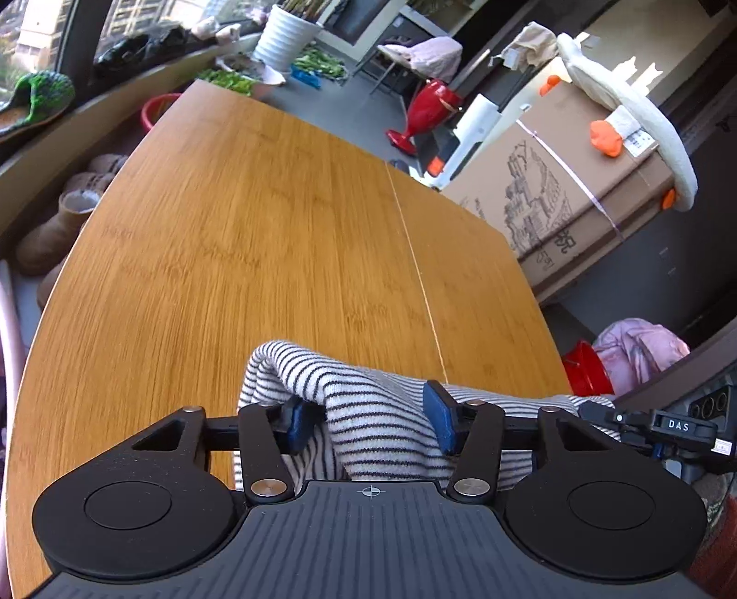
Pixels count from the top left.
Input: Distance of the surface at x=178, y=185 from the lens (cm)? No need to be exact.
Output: Approx. 21 centimeters.
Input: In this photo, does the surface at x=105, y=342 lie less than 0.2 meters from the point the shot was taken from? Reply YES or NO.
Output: YES.
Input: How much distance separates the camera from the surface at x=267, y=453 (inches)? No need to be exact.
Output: Approx. 3 inches.
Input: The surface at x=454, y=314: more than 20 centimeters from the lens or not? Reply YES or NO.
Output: YES.
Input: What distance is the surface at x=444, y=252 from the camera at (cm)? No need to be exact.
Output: Approx. 39 centimeters.
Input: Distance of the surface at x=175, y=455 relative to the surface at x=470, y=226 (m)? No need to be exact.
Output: Approx. 0.49 meters.
